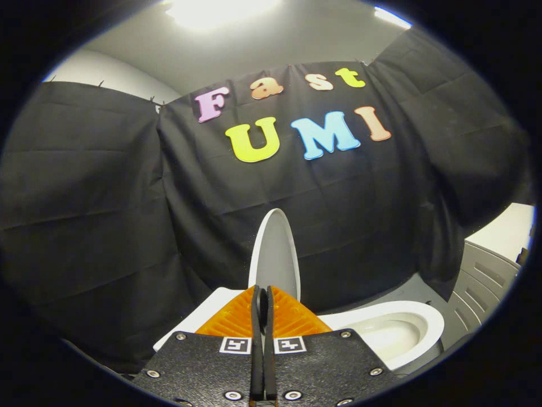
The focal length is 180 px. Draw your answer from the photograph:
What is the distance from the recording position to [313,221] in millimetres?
1041

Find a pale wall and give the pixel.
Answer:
[507,232]

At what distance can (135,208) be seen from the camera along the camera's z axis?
0.847m

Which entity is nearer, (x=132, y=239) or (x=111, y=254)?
(x=111, y=254)

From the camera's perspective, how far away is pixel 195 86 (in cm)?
184.9

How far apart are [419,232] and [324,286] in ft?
2.671

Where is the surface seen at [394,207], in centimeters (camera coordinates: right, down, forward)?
(80.6, 2.2, 101.8)

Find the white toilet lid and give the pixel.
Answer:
(276,254)

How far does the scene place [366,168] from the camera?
1.024 meters

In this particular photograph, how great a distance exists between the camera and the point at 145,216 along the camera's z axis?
0.904 metres

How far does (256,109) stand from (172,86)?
1746 millimetres

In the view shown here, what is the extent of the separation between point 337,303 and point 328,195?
2.803ft

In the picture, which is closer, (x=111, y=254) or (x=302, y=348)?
(x=302, y=348)

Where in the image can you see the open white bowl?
(397,330)

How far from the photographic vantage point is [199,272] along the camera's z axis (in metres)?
1.094

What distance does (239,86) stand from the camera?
3.568 ft

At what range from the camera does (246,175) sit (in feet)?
3.503

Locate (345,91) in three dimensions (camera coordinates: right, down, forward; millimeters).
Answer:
(546, -931, 1020)

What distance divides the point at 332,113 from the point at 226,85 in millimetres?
807

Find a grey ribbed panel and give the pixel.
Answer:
[482,282]

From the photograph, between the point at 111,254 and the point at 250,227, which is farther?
the point at 250,227
